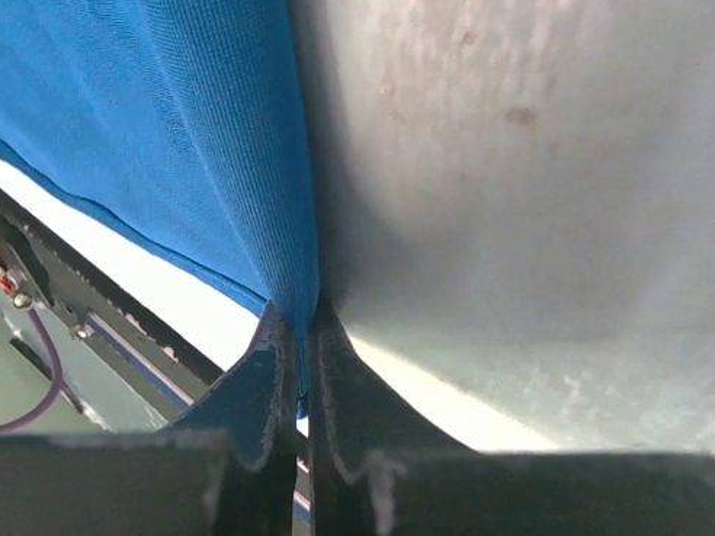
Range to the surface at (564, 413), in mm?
114
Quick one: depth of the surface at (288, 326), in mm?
127
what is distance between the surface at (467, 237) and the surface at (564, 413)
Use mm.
39
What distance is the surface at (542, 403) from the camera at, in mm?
116
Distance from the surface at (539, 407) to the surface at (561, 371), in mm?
14
